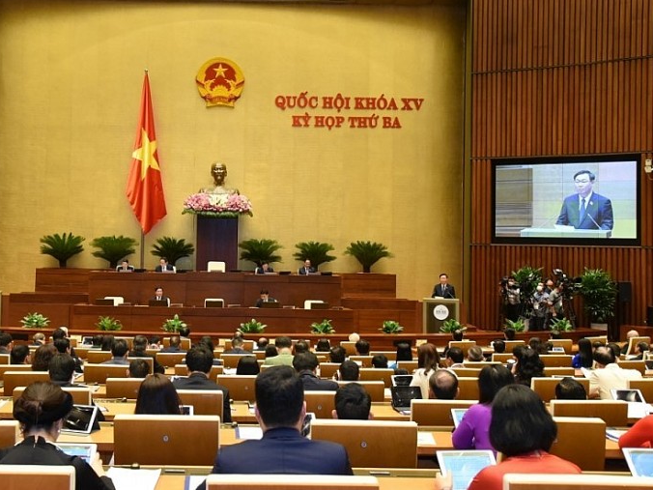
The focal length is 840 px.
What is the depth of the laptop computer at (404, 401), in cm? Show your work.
Edges: (391, 397), (422, 397)
Real size: about 20.1 cm
Size in the image = 422 - 391 = 31 px
Depth = focal length * real size / size in the image = 840 * 20.1 / 31 = 544.6 cm
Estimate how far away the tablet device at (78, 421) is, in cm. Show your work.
Edges: (62, 426), (99, 426)
Real size: about 18.9 cm
Size in the image = 99 - 62 = 37 px
Depth = focal length * real size / size in the image = 840 * 18.9 / 37 = 429.1 cm
